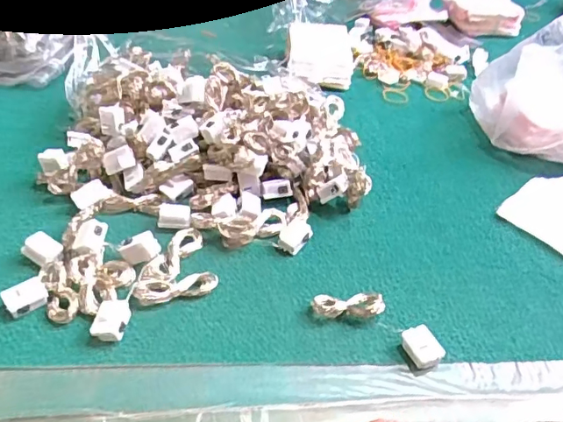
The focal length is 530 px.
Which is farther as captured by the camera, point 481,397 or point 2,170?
point 2,170

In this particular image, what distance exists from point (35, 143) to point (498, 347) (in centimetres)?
47.2

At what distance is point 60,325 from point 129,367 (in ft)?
0.204

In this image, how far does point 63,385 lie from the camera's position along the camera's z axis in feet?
1.125

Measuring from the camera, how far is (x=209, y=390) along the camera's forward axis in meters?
0.349

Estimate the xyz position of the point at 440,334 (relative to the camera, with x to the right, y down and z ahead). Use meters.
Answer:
(0.121, 0.094, 0.401)

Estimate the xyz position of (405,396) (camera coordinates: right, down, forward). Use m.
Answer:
(0.085, 0.127, 0.360)

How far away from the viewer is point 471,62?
0.757 metres

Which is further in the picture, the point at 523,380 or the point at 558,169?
the point at 558,169

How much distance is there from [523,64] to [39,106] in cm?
52.6

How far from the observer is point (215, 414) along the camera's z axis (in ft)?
1.102

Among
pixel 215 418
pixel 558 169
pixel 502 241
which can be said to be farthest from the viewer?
pixel 558 169

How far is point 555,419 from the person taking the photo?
359 mm

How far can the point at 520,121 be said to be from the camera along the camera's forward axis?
0.577 m

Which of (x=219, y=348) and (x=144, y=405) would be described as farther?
(x=219, y=348)

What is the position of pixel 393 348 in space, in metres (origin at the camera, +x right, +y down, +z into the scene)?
(0.082, 0.101, 0.386)

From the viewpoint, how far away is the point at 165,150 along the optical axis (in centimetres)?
48.4

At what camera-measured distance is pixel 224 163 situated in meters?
0.475

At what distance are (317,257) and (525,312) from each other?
0.567 feet

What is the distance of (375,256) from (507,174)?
209 mm

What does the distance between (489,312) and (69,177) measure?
373 mm

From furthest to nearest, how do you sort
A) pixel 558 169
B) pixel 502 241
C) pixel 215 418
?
pixel 558 169 → pixel 502 241 → pixel 215 418

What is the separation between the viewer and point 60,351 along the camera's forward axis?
362mm
